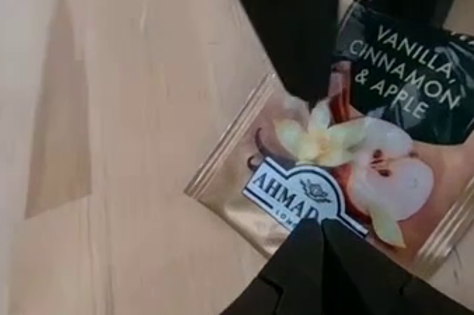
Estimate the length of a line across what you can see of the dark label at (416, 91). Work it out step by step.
Real span ≈ 2.4 cm
Edges: (405, 129), (436, 30)
Apparent span = √((436 − 405)² + (129 − 30)²) = 104 px
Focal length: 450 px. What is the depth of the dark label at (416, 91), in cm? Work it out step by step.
Depth = focal length × real span / apparent span = 450 × 2.4 / 104 = 10.4 cm
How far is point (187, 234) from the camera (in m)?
0.114
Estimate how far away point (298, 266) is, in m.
0.078
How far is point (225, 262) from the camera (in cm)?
10.8
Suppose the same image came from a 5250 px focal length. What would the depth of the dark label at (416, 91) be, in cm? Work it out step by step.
Depth = focal length × real span / apparent span = 5250 × 2.4 / 104 = 121.2 cm
